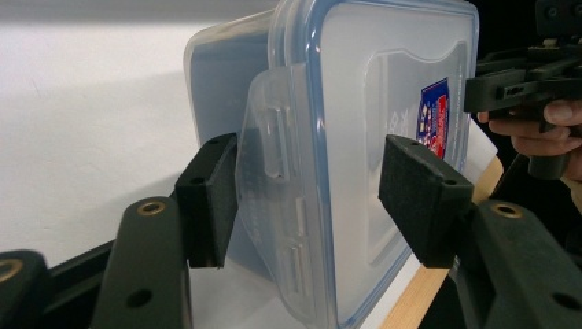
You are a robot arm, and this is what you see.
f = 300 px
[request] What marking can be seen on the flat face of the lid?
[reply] A blue and red label with pale lettering is attached to the lid.
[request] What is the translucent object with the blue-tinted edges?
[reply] It is a plastic storage container with a lid.
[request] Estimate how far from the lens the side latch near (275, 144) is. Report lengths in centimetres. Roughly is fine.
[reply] around 10 cm
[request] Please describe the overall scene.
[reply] A lidded plastic box lies on a white surface with a wooden edge, between the dark jaws of a gripper in the foreground. At the right, a person's hand holds another dark device against a black background.
